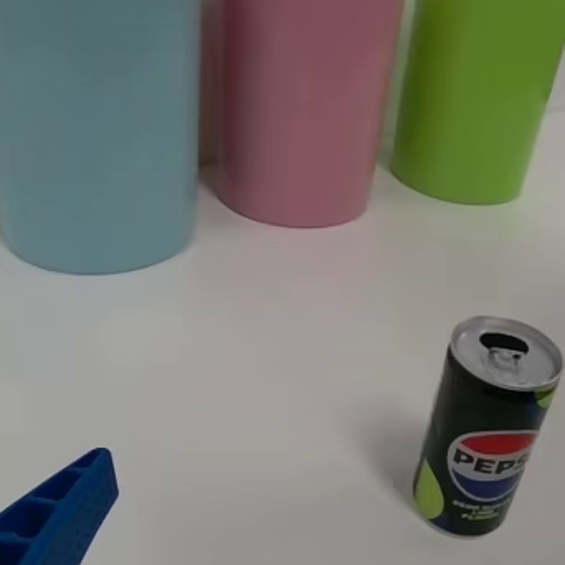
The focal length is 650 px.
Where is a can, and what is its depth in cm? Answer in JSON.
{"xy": [491, 398], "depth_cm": 28.3}
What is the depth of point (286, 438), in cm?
37.3
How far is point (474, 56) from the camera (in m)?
0.60
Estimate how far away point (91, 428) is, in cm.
36.1
